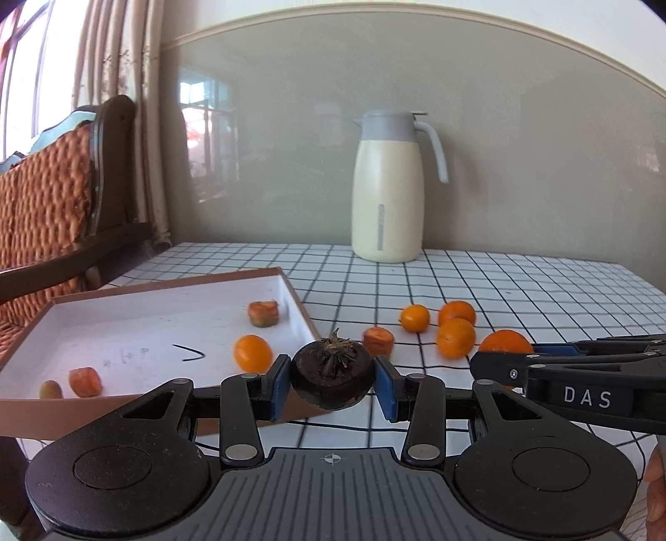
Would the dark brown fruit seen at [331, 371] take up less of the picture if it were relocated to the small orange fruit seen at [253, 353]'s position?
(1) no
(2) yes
2
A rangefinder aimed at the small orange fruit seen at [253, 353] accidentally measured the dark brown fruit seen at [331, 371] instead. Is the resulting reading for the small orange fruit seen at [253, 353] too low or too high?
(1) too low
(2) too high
1
